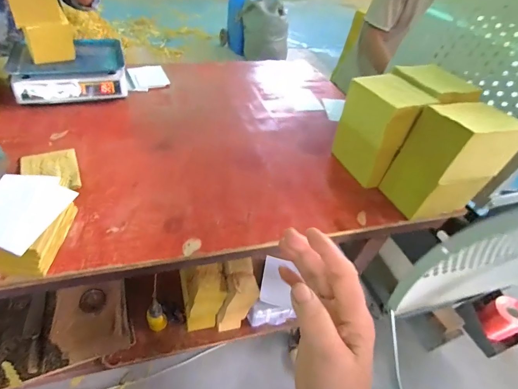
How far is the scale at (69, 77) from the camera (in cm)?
100.6
